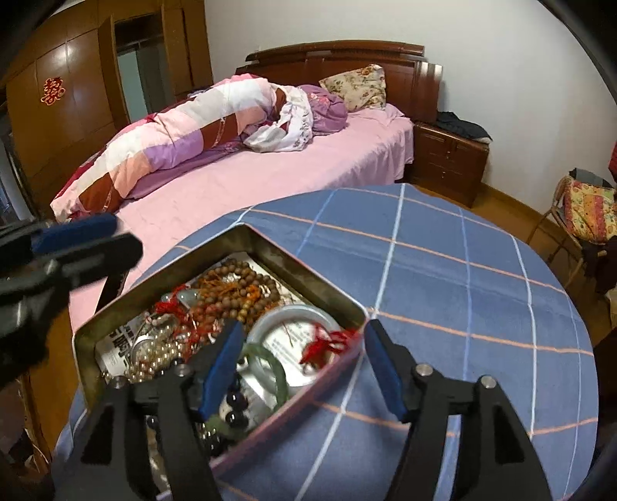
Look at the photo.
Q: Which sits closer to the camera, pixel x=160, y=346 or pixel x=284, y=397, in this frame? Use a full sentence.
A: Of pixel x=160, y=346 and pixel x=284, y=397, the camera is closer to pixel x=284, y=397.
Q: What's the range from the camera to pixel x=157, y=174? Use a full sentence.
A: Measured from the camera, pixel x=157, y=174 is 71.9 centimetres away.
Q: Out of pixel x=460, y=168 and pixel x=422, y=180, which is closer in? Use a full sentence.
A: Between pixel x=460, y=168 and pixel x=422, y=180, the one that comes first in depth is pixel x=460, y=168.
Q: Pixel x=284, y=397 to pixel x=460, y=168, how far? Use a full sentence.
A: A straight line from pixel x=284, y=397 to pixel x=460, y=168 would be 165.6 centimetres long.
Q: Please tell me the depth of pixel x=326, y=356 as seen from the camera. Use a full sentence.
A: Measured from the camera, pixel x=326, y=356 is 16.3 centimetres away.
